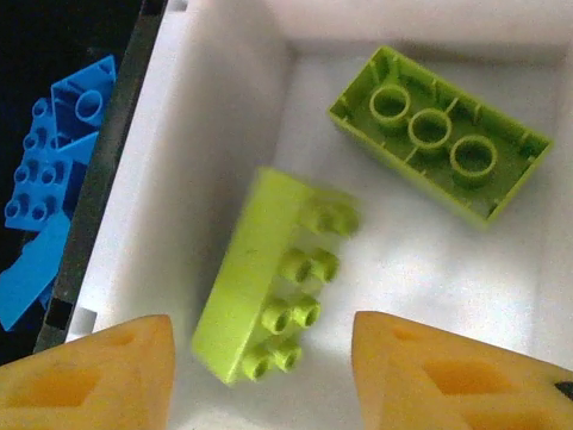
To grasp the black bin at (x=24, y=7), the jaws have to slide left.
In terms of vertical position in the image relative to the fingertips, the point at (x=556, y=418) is further down.
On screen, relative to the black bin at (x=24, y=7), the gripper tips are lower.
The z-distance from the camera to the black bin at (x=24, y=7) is 20.5cm.
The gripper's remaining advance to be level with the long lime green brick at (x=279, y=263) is 3.3cm.
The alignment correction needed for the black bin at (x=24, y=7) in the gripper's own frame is 10.4cm left and 4.6cm up.
